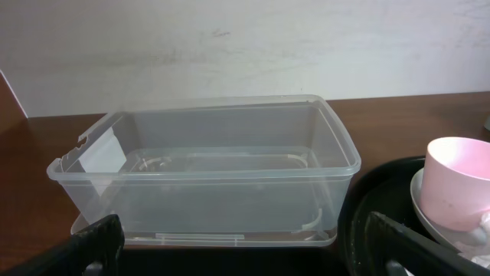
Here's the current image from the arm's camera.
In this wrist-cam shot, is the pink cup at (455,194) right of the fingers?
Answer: yep
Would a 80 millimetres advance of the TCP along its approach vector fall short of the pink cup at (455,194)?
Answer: yep
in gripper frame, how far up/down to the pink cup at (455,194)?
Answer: 88 millimetres down
